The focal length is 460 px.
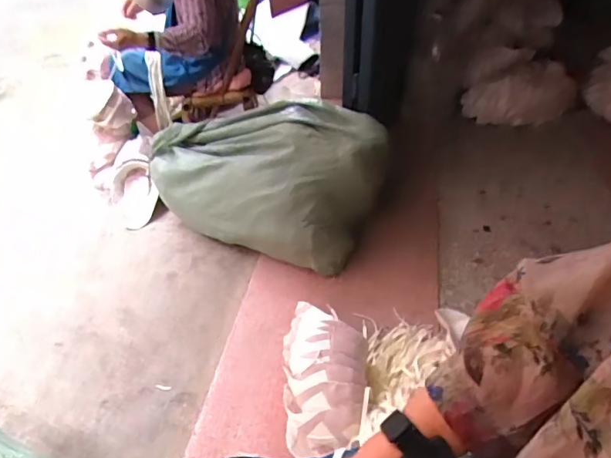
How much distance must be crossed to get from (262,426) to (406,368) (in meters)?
0.341

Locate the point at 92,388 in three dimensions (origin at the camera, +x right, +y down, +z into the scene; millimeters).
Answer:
(-517, 389, 1069)

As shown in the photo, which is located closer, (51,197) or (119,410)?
(119,410)

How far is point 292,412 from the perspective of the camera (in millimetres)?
869

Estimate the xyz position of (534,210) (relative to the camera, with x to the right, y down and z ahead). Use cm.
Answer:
(70.9, -5.7, 150.4)

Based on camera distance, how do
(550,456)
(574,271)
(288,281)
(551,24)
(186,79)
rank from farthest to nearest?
1. (551,24)
2. (186,79)
3. (288,281)
4. (574,271)
5. (550,456)

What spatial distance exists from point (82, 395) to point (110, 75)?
3.673ft

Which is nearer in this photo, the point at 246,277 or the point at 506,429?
the point at 506,429

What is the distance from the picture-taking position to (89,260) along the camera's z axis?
4.983ft

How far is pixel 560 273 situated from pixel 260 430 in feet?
2.615

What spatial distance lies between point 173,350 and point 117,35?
0.987m

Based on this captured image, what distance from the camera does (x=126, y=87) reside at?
1672 millimetres

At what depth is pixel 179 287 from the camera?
52.32 inches

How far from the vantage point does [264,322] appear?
1.185 meters

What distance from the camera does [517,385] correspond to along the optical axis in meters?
0.334

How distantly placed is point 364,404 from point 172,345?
1.755 ft

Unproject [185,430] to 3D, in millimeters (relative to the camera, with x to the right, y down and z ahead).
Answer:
(-261, 437, 969)

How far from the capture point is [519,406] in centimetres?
33.0

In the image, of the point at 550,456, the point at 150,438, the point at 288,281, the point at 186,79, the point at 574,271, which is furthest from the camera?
the point at 186,79

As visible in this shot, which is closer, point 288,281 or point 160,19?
point 288,281

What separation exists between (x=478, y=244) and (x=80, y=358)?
3.828ft

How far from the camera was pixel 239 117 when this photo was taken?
137.8 centimetres

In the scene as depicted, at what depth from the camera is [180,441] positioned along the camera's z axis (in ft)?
3.125
